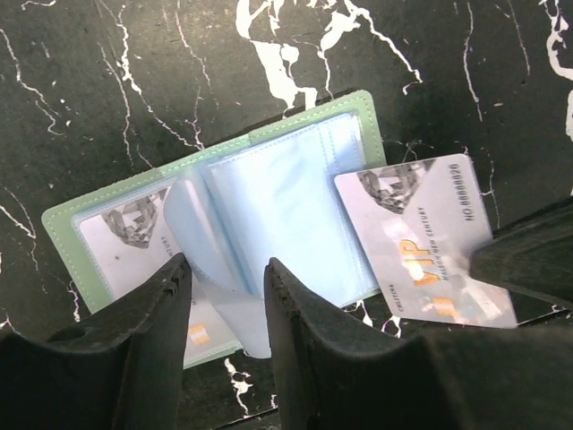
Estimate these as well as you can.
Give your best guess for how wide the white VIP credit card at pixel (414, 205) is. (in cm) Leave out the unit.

5.5

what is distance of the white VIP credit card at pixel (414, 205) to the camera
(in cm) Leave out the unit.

15.5

